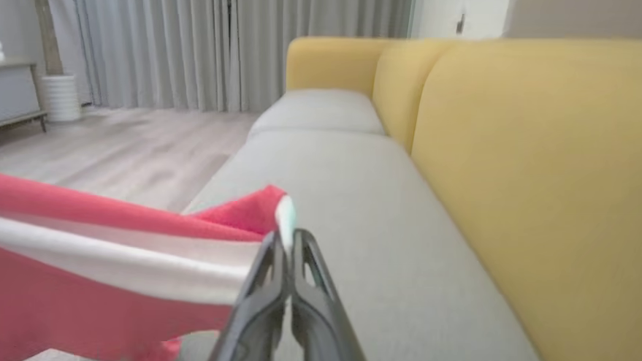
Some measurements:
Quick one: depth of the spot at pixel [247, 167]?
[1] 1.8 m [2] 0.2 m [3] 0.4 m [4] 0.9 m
4
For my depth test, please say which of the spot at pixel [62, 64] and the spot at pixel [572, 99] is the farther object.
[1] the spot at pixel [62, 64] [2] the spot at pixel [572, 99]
1
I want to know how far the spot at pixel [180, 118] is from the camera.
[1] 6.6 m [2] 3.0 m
2
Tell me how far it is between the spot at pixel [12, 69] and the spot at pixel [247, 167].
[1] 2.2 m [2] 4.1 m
1
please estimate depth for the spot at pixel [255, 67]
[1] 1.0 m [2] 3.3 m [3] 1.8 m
2
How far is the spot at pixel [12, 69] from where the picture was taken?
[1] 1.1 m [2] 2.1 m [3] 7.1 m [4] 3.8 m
2
